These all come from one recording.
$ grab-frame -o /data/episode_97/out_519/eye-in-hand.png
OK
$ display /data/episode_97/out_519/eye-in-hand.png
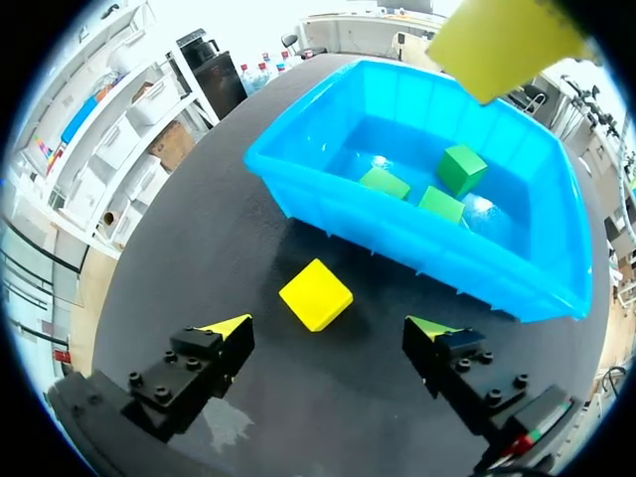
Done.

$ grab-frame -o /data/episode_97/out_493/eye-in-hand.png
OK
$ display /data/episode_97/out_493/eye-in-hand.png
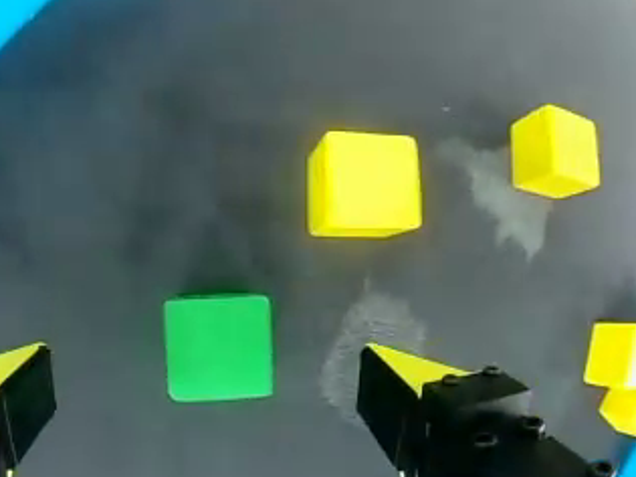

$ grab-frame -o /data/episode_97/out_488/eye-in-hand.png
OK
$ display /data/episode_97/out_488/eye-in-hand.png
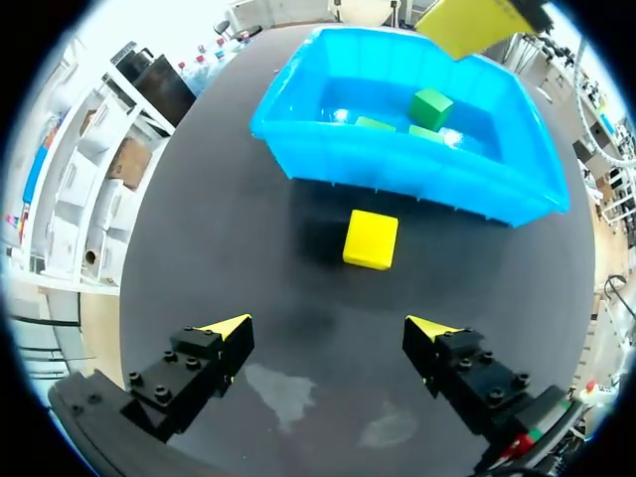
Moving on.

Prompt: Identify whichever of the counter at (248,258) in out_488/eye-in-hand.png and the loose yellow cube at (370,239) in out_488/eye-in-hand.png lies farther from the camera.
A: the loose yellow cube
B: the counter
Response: B

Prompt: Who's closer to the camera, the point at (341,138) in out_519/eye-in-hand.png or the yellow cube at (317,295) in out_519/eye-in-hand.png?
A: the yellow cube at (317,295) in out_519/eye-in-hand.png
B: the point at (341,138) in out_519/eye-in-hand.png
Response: A

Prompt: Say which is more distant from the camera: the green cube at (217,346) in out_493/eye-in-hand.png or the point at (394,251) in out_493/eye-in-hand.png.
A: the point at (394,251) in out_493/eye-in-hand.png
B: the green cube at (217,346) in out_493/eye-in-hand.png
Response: A

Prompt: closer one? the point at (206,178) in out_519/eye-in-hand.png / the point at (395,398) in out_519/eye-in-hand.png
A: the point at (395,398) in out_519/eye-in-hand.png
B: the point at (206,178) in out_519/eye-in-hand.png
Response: A

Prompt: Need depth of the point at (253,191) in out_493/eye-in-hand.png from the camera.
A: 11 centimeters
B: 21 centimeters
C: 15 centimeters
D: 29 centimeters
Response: C

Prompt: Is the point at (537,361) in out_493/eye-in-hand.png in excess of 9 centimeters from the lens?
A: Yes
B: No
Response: A

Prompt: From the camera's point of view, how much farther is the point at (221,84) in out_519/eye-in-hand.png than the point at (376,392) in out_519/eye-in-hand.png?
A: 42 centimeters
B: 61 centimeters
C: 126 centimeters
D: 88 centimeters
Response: D

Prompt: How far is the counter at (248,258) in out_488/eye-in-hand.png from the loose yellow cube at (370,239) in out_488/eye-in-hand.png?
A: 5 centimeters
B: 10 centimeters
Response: B

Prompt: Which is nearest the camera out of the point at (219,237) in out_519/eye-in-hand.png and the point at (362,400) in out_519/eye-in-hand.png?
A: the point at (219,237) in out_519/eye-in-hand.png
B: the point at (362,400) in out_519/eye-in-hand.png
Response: B

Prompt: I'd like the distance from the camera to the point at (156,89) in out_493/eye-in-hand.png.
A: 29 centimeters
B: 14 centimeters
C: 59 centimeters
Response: B

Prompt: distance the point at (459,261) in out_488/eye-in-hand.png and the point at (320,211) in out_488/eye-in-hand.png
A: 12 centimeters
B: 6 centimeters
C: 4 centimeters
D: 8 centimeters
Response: A

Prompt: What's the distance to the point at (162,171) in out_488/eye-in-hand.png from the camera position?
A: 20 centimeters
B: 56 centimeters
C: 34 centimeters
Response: A

